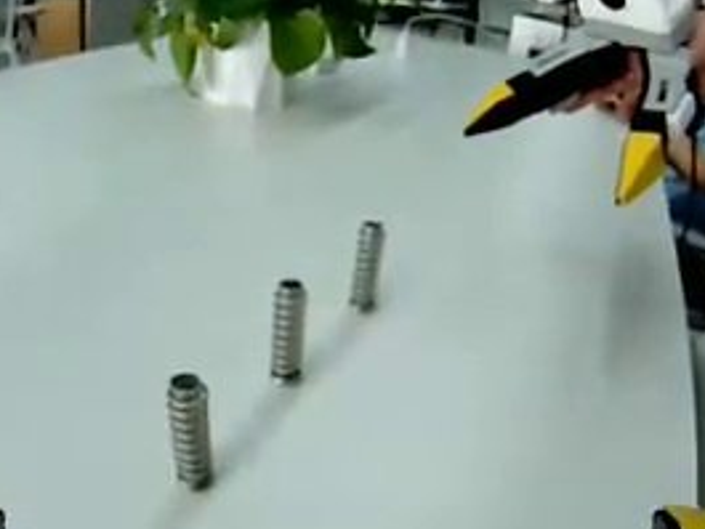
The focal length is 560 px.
Does point (426, 78) fall at a range of less than 80 centimetres from the camera?
No
How far into the scene is point (163, 27), counting from the camera?
71.7 centimetres
How far back from the lens is point (158, 213)?
44.1 centimetres
Please report the distance between the lens and point (97, 208).
44.2 centimetres
